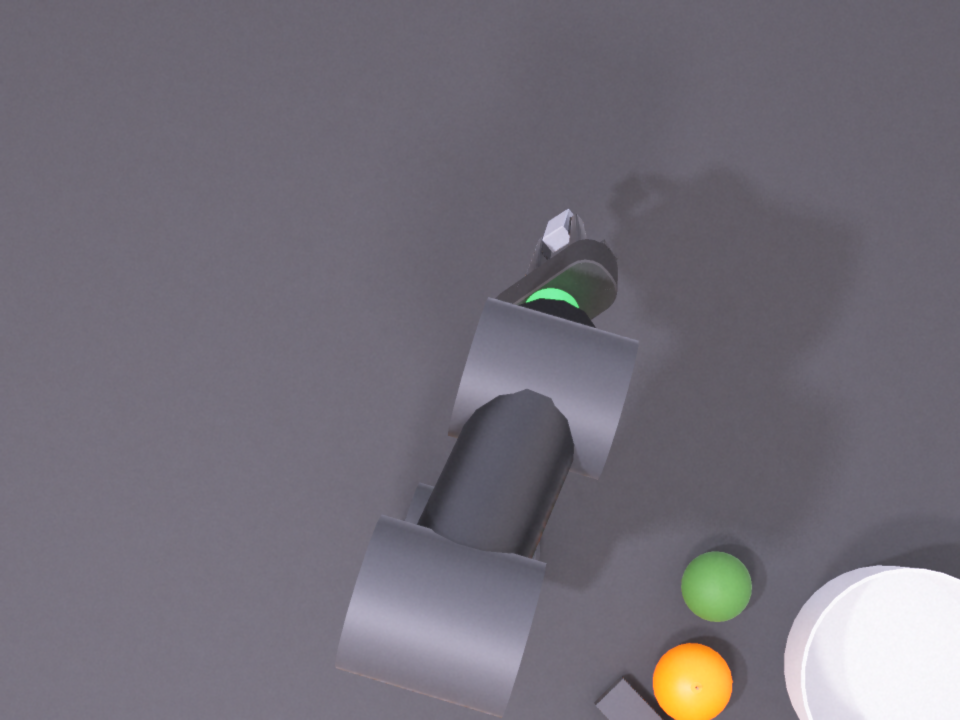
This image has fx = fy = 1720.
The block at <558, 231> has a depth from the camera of 4.9 ft.
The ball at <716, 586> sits 5.3 ft from the camera.
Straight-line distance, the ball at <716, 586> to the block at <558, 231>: 1.2 ft.
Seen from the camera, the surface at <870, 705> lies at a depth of 5.4 ft.
